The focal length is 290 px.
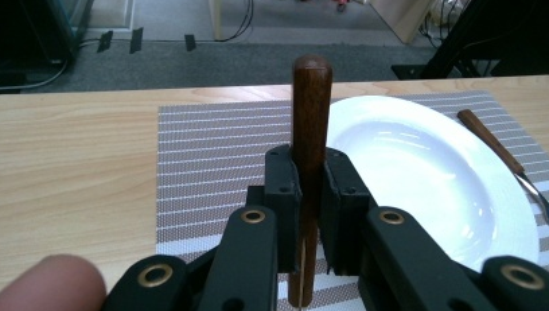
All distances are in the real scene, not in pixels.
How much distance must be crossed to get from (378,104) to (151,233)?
252mm

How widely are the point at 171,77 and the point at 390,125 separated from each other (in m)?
1.196

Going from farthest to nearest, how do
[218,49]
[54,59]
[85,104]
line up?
1. [218,49]
2. [54,59]
3. [85,104]

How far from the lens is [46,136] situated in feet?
0.880

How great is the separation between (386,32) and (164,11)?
1.360m

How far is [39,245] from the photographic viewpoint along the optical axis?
21.2cm

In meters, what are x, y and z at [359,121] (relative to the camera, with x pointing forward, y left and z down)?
(0.298, -0.088, -0.035)

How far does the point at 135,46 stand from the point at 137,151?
4.423 feet

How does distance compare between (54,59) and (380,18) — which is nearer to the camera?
(54,59)

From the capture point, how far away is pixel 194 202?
9.84 inches

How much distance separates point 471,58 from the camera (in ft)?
4.504

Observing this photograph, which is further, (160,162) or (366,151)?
(366,151)

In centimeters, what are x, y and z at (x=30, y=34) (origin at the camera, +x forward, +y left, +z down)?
(105.6, 88.6, -44.0)

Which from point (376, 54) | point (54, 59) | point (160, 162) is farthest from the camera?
point (376, 54)

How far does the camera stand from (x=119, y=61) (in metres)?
1.313

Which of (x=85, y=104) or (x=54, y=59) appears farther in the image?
(x=54, y=59)

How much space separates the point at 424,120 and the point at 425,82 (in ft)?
0.445

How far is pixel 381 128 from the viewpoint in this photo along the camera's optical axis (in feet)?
1.004

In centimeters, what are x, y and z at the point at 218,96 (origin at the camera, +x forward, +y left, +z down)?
(33.4, 6.4, -6.8)

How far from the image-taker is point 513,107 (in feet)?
1.341

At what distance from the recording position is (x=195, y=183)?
0.856 feet

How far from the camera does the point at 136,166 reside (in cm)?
26.3

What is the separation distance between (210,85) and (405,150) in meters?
1.129
